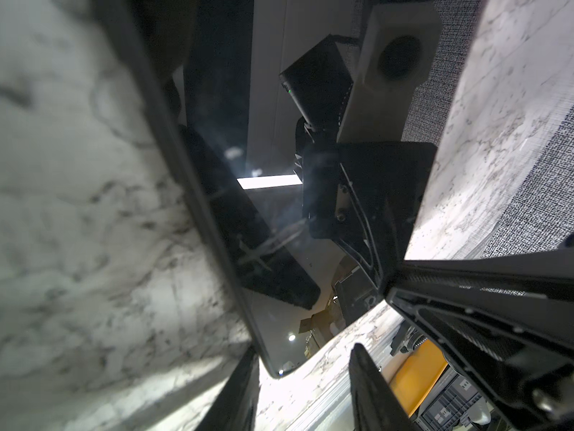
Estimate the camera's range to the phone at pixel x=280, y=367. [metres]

0.109 metres.

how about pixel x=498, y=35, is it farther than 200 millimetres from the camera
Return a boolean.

False

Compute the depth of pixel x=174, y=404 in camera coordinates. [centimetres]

8.0 centimetres.

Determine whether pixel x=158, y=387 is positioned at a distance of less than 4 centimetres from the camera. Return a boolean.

False

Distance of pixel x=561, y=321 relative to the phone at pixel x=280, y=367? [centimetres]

10.6 centimetres.

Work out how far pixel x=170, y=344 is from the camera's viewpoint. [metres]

0.067 metres.

